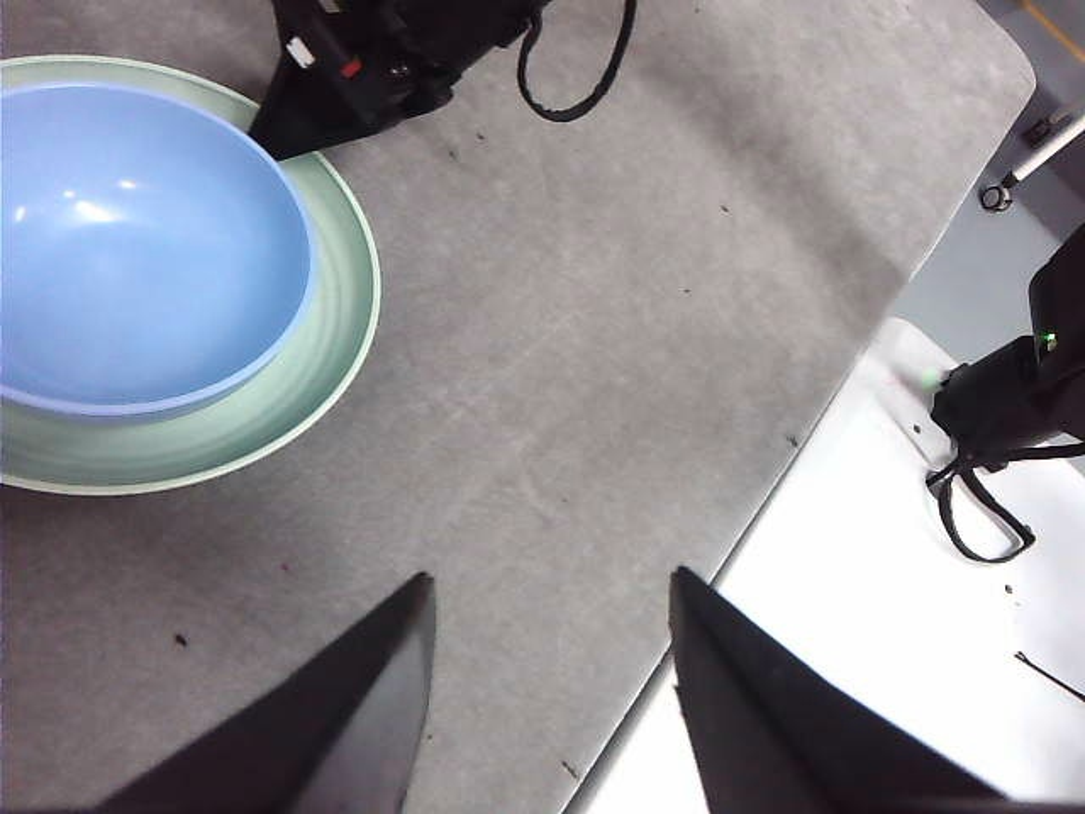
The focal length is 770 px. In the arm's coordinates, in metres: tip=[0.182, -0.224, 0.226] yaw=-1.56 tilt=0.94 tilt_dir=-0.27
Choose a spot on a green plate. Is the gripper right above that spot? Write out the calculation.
Green plate: pixel (55, 453)
Going straight down, the gripper lands at: (372, 749)
Offset right in the image ≈ -0.122 m
Offset up in the image ≈ 0.083 m
Image right, in the arm's axes = (cos(yaw), sin(yaw)) = (cos(-1.56), sin(-1.56)) = (0.011, -1.000)
Image up, in the arm's axes = (-sin(yaw), cos(yaw)) = (1.000, 0.011)
Move = offset right · image right + offset up · image up = -0.122 · (0.011, -1.000) + 0.083 · (1.000, 0.011) = (0.082, 0.123) m
Target = tip + move = (0.182, -0.224) + (0.082, 0.123) = (0.264, -0.101) m
Length of the move = √(0.082² + 0.123²) = 0.148 m
Lined up (within 0.02 m)? 0.148 ≥ 0.02, so no
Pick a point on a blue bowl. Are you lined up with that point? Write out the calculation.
Blue bowl: pixel (156, 250)
Going straight down, the gripper lands at: (372, 749)
Offset right in the image ≈ -0.115 m
Offset up in the image ≈ 0.186 m
Image right, in the arm's axes = (cos(yaw), sin(yaw)) = (cos(-1.56), sin(-1.56)) = (0.011, -1.000)
Image up, in the arm's axes = (-sin(yaw), cos(yaw)) = (1.000, 0.011)
Move = offset right · image right + offset up · image up = -0.115 · (0.011, -1.000) + 0.186 · (1.000, 0.011) = (0.185, 0.117) m
Target = tip + move = (0.182, -0.224) + (0.185, 0.117) = (0.367, -0.107) m
Length of the move = √(0.185² + 0.117²) = 0.219 m
Lined up (within 0.02 m)? 0.219 ≥ 0.02, so no
